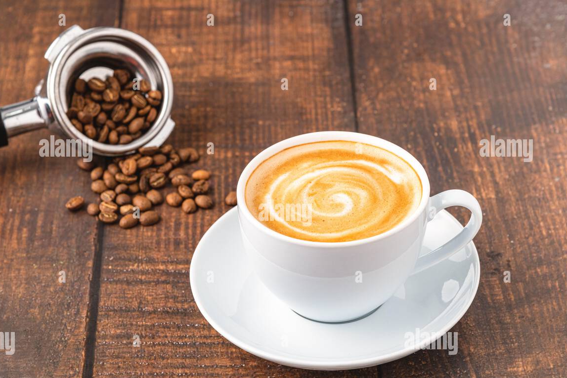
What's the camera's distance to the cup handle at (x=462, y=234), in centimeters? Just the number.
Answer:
56.6
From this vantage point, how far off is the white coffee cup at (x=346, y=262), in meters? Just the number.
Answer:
0.527
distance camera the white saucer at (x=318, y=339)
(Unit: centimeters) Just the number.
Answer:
55.9
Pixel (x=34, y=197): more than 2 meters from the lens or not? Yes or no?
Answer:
no
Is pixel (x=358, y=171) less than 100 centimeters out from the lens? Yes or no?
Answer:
yes
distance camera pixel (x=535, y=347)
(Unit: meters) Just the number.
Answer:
0.577
